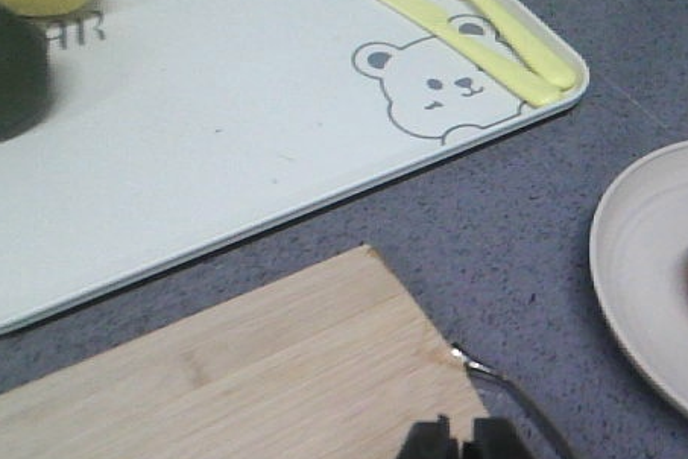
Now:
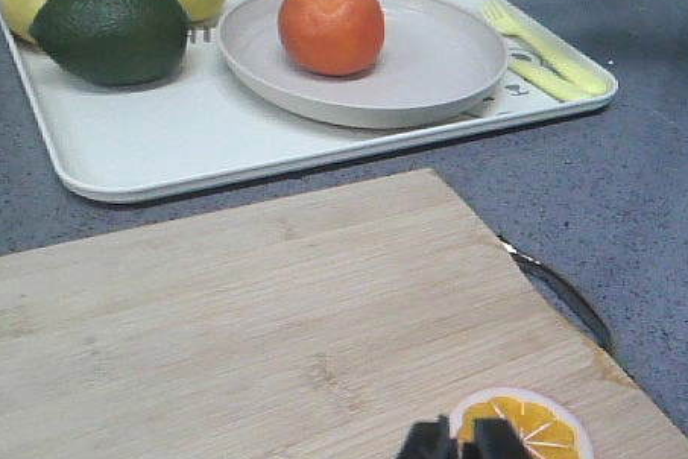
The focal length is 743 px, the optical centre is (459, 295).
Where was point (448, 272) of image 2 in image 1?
[395, 414]
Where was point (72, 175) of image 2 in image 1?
out of view
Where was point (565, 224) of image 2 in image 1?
[532, 297]
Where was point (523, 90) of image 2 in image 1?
[476, 86]
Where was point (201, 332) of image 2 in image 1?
out of view
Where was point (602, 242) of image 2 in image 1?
[574, 320]
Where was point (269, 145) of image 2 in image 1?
[173, 214]
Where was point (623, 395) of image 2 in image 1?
out of view
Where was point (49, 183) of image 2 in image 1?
out of view
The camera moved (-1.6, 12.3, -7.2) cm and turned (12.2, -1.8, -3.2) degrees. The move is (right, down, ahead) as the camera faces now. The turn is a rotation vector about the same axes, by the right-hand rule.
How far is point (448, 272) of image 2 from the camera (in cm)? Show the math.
Same point in image 1: (395, 414)
Lens distortion: small
Without the rotation = (395, 414) rotated by (-12.2, 1.8, 3.2) degrees = (404, 581)
Shift in y = 581 - 272 = 309 px
Pixels from centre = 581 - 295 = 286 px
Depth = (focal length * move down - pixels from centre * move ahead) / shift = (743 * 12.3 - 286 * (-7.2)) / 309 = (9138.9 - (-2059.2)) / 309 = 11198.1 / 309 = 36.2 cm
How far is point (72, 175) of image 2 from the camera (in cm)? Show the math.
Same point in image 1: out of view, so can't triangulate
Depth by eye: about 40.1 cm
